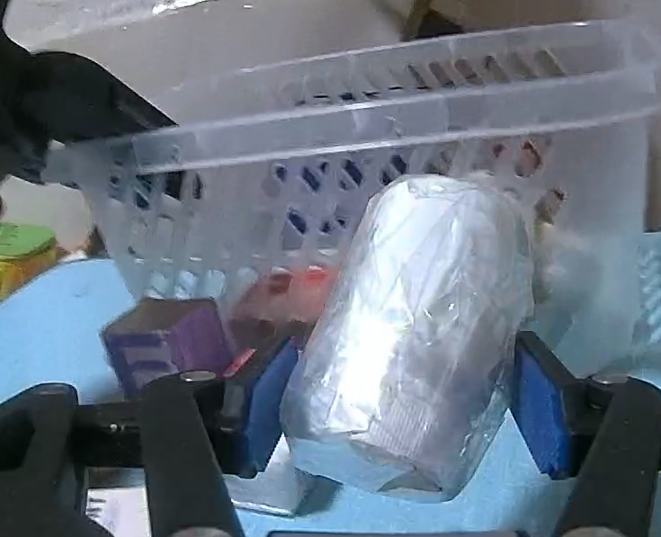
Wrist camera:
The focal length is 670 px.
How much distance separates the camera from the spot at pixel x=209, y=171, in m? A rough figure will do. Roughly 0.26 metres
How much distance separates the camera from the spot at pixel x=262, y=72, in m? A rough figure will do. Roughly 0.41 metres
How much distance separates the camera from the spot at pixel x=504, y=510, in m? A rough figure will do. Roughly 0.20 metres
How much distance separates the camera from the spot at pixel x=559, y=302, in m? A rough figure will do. Roughly 0.24 metres
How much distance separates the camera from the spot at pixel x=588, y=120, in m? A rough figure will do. Roughly 0.19 metres
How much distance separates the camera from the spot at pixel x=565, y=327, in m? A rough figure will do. Roughly 0.25 metres
